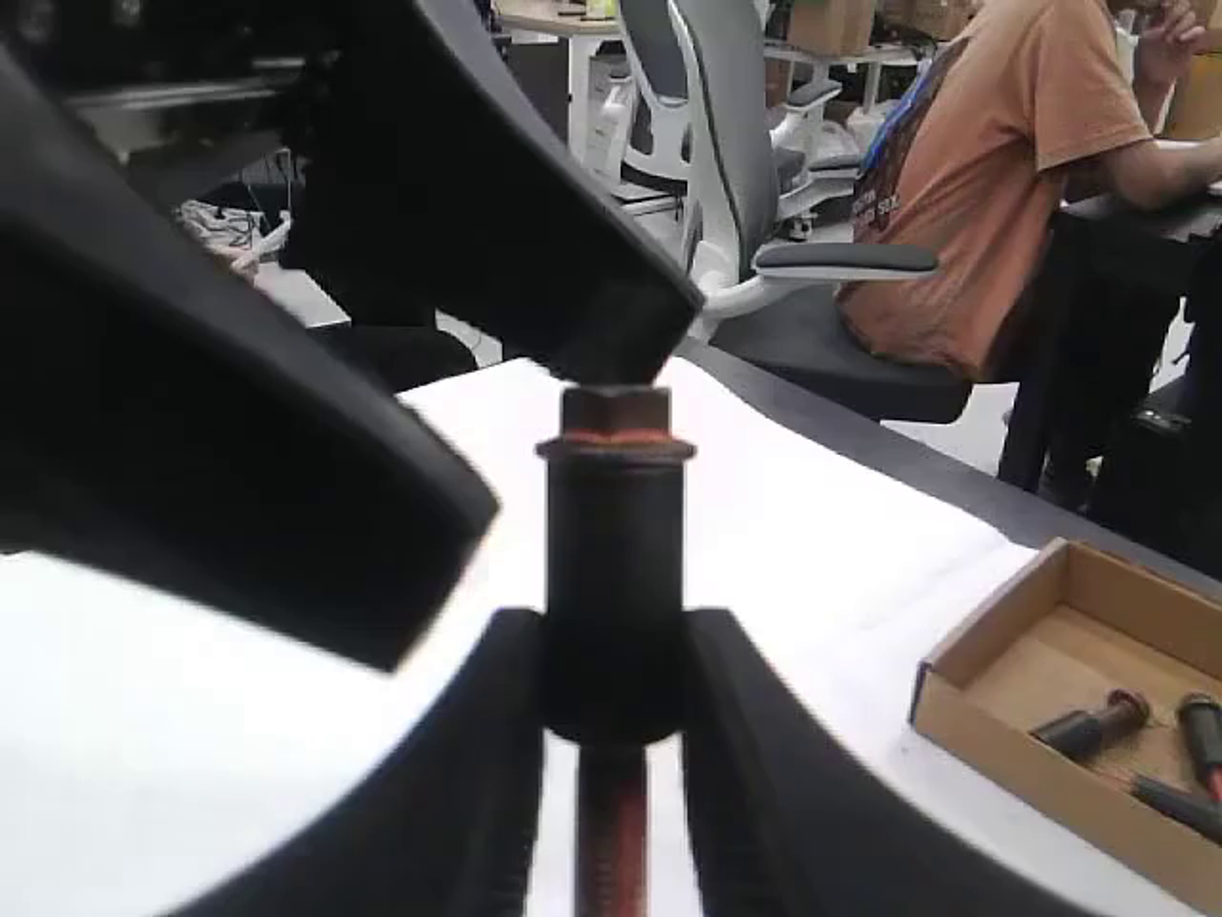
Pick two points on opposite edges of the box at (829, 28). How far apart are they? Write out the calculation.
True span: about 28.0 cm
Edges: (789, 28), (871, 28)
Span in the image = 871 - 789 = 82 px
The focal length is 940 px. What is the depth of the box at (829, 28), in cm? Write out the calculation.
Distance from the camera = focal length * true span / span in the image = 940 * 28.0 / 82 = 321.0 cm
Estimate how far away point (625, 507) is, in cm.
11.2
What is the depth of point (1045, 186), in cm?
132.9
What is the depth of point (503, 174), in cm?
14.5
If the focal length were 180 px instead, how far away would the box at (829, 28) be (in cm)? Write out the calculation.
Distance from the camera = focal length * true span / span in the image = 180 * 28.0 / 82 = 61.5 cm
